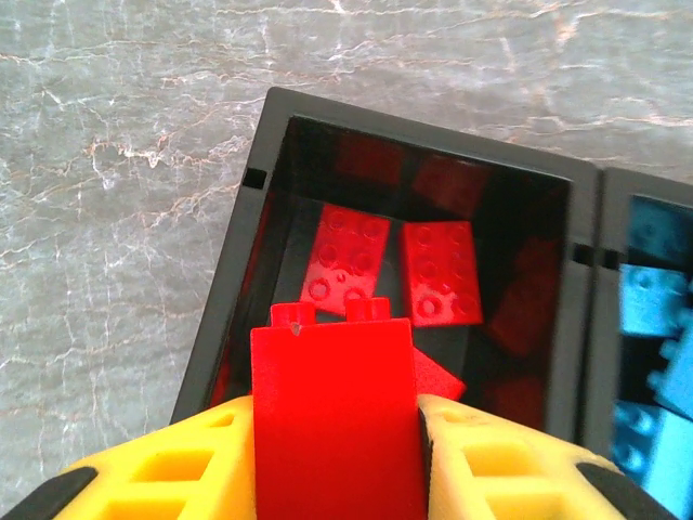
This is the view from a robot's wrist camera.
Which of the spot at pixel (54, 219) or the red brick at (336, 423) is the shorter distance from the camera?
The red brick at (336, 423).
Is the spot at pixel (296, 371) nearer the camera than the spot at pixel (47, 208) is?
Yes.
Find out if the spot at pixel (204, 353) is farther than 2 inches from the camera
Yes.
